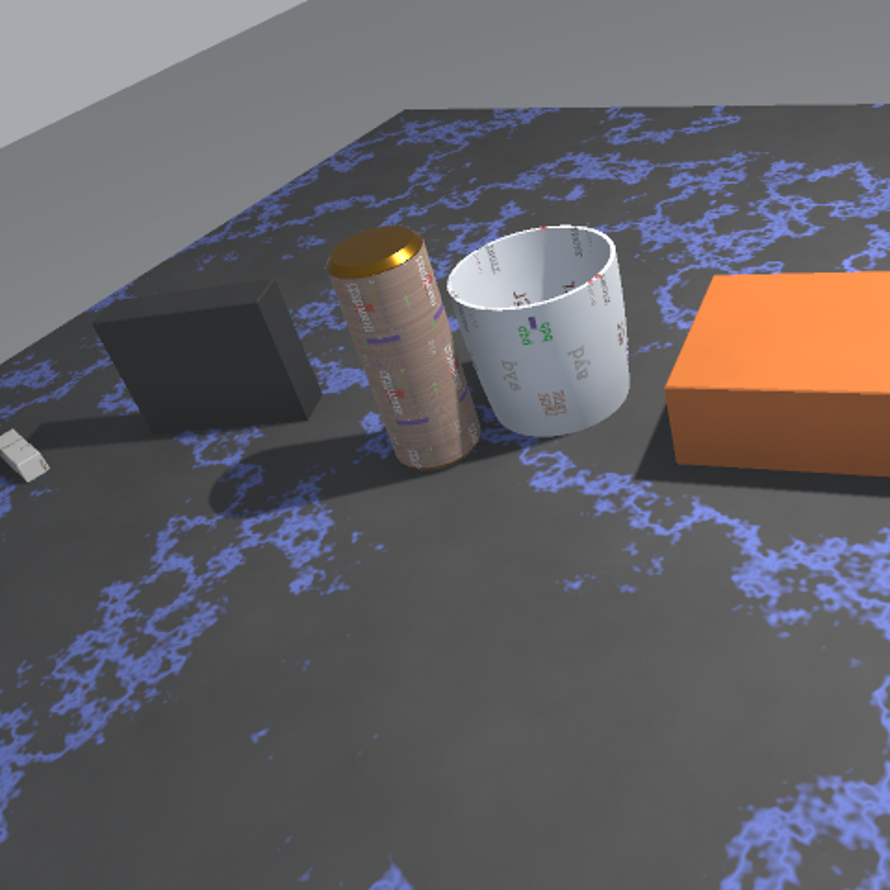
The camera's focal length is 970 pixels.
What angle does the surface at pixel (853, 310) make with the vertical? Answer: 90°
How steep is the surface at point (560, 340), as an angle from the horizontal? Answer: 88°
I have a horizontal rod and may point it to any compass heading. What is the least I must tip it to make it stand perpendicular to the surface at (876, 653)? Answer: 90°
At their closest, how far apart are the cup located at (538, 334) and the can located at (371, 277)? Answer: 7 mm
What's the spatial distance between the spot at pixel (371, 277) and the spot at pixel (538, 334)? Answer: 94 mm
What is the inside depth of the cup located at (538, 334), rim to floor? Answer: 86 mm
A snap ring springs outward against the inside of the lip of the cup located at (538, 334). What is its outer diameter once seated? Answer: 92 mm
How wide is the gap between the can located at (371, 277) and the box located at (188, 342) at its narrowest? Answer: 83 mm
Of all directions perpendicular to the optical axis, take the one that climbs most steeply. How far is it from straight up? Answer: 34°
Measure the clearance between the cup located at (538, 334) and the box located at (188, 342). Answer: 123 mm
